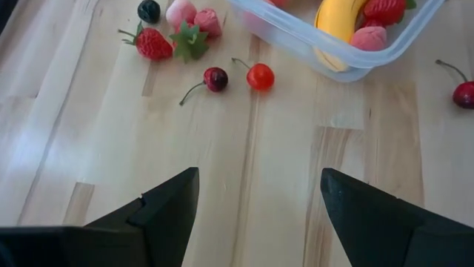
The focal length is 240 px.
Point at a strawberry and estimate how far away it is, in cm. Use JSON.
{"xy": [153, 47], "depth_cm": 24.5}
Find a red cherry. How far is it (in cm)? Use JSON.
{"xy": [216, 78], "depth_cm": 22.3}
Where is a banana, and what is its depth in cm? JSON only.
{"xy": [336, 21], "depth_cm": 20.5}
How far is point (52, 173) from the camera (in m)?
0.240
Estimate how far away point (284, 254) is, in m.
0.187
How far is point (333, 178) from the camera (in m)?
0.093
